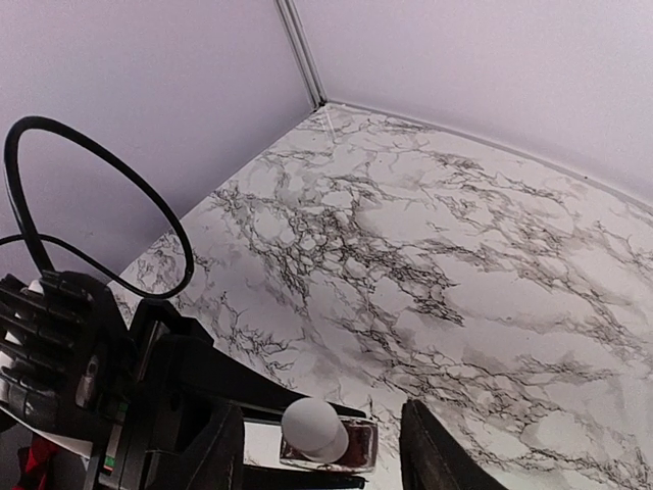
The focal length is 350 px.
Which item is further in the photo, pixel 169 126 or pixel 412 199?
pixel 169 126

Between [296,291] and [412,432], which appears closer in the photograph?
[412,432]

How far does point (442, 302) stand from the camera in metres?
0.403

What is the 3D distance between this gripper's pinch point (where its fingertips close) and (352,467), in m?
0.029

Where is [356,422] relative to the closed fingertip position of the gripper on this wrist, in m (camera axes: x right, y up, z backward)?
(0.012, -0.011, -0.018)

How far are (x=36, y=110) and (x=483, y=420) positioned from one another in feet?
2.606

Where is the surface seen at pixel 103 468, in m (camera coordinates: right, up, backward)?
(-0.081, -0.085, -0.096)

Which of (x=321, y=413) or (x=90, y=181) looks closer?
(x=321, y=413)

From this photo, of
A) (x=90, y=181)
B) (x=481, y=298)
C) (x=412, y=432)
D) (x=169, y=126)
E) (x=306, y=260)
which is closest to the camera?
(x=412, y=432)

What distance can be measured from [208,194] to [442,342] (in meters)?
0.602

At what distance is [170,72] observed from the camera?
0.603m

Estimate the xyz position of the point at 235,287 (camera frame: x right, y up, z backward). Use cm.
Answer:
(-12.4, -6.8, -51.7)

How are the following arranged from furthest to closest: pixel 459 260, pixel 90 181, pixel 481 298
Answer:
pixel 90 181 → pixel 459 260 → pixel 481 298

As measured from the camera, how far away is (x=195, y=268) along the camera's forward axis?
57.3cm

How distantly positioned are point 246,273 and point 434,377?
0.313 m

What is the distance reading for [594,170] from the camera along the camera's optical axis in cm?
44.1

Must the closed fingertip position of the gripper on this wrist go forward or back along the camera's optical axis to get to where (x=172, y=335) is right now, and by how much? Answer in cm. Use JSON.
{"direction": "forward", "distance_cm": 4.1}

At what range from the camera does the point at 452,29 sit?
0.478m

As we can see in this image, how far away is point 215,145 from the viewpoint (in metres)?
0.741

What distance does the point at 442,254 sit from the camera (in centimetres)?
44.7

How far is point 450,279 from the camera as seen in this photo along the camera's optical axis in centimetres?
41.9

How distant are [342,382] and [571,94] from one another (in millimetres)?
514

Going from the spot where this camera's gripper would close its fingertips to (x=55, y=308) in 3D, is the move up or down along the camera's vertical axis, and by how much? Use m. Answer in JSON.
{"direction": "up", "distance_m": 0.039}

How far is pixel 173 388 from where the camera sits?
12.1cm

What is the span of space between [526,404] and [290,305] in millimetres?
318

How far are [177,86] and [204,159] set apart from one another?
6.94 inches

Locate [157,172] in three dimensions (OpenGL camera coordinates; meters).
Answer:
(-0.333, 0.145, -0.670)
